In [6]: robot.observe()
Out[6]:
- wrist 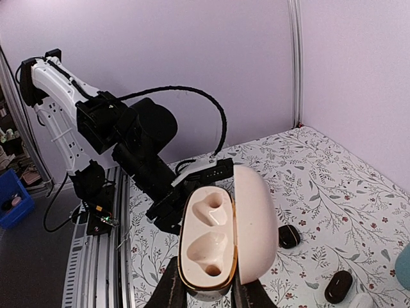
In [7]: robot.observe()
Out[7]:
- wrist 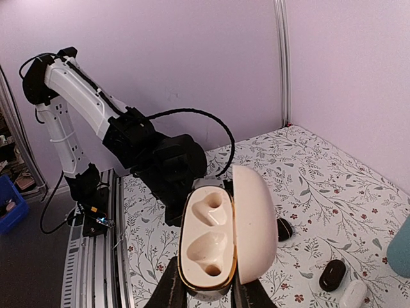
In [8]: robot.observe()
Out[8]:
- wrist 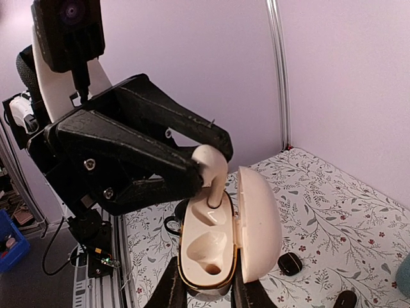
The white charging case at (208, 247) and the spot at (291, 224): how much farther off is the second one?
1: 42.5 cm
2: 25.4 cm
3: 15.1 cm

1

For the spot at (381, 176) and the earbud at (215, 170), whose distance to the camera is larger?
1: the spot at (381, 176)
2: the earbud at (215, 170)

1

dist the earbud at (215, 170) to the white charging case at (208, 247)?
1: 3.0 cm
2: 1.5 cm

1

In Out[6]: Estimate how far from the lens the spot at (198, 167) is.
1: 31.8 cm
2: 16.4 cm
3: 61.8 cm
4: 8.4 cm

1

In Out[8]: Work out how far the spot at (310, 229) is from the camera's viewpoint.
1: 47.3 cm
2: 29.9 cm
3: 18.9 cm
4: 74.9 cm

1

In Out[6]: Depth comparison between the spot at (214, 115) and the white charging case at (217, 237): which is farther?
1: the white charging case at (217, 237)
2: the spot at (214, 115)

2

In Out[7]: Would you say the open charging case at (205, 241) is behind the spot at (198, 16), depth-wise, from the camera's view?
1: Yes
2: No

2

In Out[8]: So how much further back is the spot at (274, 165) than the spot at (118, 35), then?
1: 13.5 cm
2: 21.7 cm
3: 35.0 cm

2

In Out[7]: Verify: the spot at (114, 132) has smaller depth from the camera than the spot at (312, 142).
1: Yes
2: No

1

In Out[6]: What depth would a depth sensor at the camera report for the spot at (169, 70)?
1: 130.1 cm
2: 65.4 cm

2

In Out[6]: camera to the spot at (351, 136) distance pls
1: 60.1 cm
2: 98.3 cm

1

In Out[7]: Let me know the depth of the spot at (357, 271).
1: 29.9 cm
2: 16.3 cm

1

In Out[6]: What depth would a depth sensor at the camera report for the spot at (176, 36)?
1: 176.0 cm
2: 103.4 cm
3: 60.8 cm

3

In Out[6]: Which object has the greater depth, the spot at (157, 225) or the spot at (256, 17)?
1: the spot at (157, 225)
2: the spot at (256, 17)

2

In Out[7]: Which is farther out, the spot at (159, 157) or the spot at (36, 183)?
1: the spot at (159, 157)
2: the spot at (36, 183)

2

